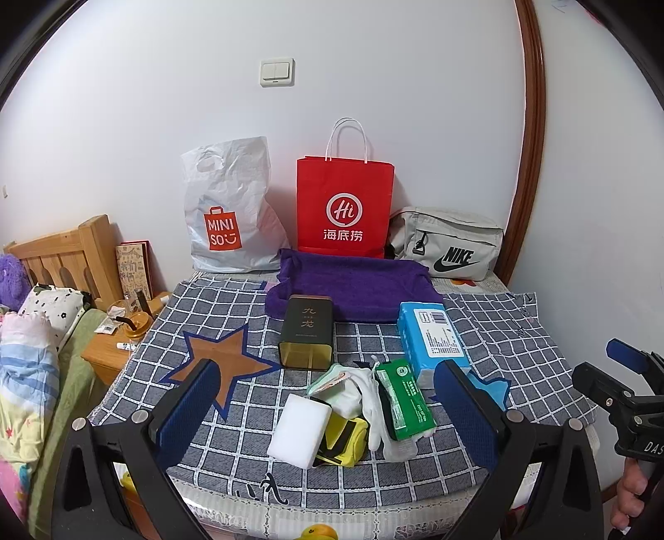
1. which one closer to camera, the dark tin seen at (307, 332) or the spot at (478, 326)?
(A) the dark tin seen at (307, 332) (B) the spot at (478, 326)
(A)
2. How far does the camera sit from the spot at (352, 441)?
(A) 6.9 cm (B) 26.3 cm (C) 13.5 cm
(B)
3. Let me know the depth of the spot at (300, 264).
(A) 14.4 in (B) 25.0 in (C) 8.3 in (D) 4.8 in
(B)
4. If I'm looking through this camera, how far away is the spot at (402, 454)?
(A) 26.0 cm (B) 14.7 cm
(A)
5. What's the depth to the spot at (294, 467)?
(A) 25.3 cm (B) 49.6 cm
(A)
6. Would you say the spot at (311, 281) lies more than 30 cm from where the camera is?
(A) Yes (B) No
(A)
